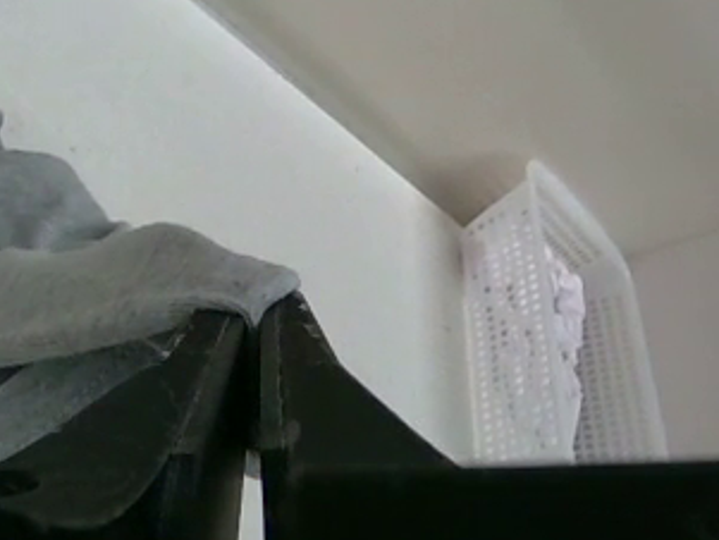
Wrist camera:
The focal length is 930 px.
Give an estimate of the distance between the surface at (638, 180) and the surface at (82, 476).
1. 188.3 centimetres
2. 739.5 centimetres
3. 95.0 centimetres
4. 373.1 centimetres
3. 95.0 centimetres

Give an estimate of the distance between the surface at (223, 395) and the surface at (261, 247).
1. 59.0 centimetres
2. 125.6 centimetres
1. 59.0 centimetres

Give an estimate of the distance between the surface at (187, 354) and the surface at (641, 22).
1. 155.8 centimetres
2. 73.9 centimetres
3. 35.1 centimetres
2. 73.9 centimetres

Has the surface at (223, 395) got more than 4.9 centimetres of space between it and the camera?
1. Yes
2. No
1. Yes

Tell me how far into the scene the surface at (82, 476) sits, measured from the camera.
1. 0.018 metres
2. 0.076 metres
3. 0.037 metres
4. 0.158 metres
2. 0.076 metres

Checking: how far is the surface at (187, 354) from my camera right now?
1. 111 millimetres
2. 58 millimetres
1. 111 millimetres

